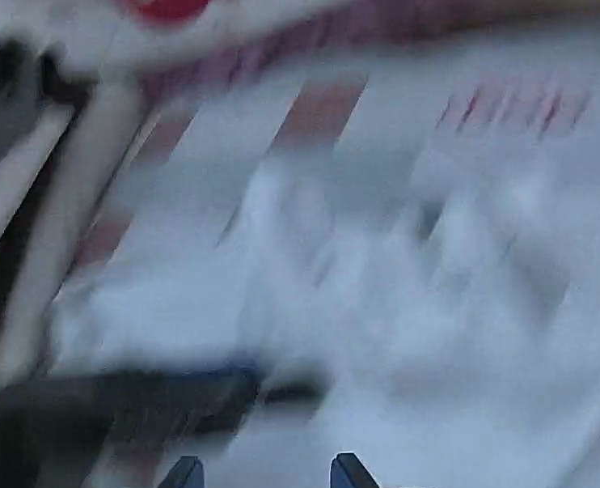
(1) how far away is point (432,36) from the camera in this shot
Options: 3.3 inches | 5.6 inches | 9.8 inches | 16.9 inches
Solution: 16.9 inches
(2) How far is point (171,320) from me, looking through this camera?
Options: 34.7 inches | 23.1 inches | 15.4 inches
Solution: 15.4 inches
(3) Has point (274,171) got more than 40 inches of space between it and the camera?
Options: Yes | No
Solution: No
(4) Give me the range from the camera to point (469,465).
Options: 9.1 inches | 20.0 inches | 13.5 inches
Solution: 9.1 inches
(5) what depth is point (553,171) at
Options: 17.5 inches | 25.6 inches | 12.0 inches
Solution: 12.0 inches
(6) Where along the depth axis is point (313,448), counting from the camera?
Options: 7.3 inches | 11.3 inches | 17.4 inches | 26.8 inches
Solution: 11.3 inches
